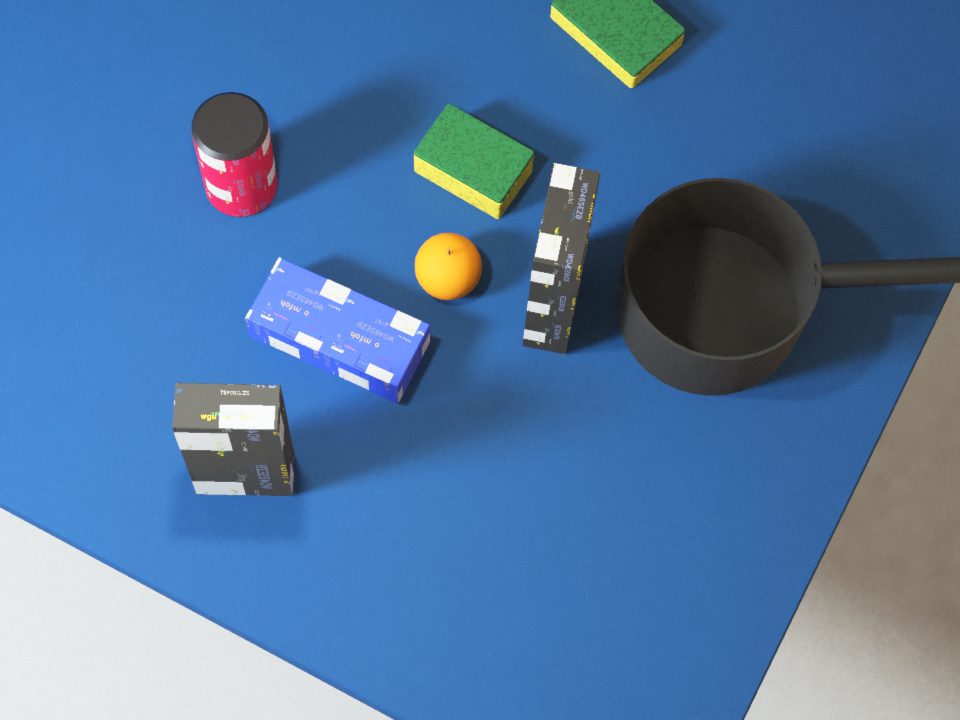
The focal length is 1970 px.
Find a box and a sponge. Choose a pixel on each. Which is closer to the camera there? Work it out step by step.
Box: at (560, 257), depth ~ 158.4 cm
Sponge: at (473, 161), depth ~ 177.9 cm
Compare the depths: 158.4 < 177.9
Closer to the camera: box
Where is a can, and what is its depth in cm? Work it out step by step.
Location: (235, 153)
Edge pixels: (199, 162), (271, 146)
Span in the image = sqrt((271 - 199)**2 + (162 - 146)**2) = 74 px
Real span ~ 6.4 cm
Depth = focal length * real span / span in the image = 1970 * 6.4 / 74 = 170.4 cm
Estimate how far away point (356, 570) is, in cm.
168.2
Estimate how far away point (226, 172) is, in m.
1.708
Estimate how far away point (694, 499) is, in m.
1.712
